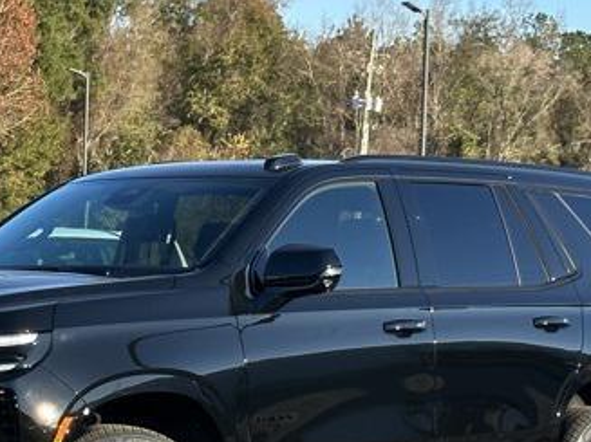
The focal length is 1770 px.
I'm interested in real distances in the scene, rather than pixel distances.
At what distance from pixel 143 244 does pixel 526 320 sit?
6.30 feet

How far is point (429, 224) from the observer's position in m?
8.11

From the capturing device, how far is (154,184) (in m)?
7.97

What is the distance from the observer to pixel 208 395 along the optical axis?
6.94 metres

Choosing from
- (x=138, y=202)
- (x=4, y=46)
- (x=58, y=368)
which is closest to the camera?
(x=58, y=368)

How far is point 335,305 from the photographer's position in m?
7.48

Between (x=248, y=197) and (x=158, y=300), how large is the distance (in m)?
0.88

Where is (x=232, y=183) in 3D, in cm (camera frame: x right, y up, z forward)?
(-28, 17, 780)

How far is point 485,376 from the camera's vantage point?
315 inches

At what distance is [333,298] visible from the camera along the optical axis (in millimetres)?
7496

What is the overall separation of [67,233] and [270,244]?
1035mm

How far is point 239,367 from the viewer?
277 inches

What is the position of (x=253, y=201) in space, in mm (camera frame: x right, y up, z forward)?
(-178, 85, 7567)

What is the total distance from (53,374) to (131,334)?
0.40 meters

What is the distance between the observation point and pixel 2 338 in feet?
21.1

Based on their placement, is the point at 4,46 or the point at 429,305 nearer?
the point at 429,305

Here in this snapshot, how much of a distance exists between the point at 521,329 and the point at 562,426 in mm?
581

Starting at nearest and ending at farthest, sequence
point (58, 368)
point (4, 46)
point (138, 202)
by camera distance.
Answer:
point (58, 368) → point (138, 202) → point (4, 46)

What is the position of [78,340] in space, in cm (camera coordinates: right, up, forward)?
(-82, -45, 662)

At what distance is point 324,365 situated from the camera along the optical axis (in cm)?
734

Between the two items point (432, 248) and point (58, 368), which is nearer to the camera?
point (58, 368)

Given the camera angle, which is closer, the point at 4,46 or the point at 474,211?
the point at 474,211

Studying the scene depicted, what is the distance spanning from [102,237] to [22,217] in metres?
0.72
